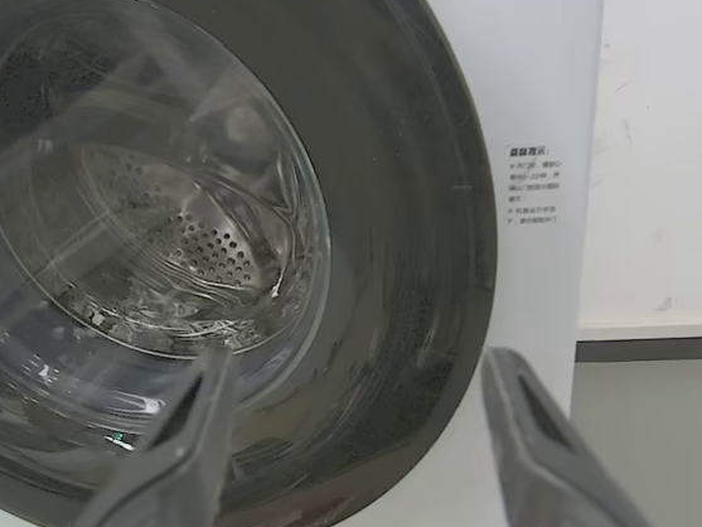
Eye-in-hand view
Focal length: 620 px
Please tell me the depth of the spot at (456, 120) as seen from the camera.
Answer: 32.0 cm
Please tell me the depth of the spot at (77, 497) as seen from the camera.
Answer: 46.3 cm
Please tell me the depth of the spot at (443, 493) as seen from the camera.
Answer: 48.1 cm
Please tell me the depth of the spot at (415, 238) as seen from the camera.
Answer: 35.7 cm
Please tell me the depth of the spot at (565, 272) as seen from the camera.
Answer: 39.6 cm
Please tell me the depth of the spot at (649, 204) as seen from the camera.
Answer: 97.6 cm
